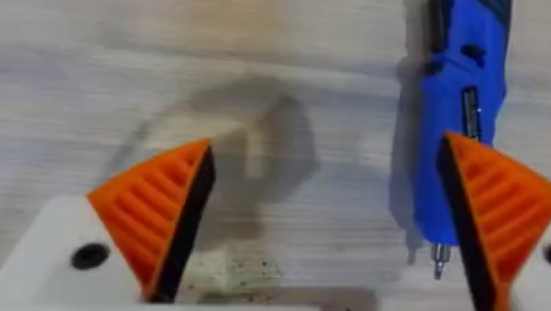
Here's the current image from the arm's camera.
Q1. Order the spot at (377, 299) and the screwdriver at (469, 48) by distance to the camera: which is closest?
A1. screwdriver at (469, 48)

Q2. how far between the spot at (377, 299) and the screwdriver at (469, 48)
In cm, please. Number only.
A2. 17.1

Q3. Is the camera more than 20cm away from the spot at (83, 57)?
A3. yes

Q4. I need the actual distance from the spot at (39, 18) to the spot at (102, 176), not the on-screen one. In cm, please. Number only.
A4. 9.6

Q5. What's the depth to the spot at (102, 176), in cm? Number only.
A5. 30.4

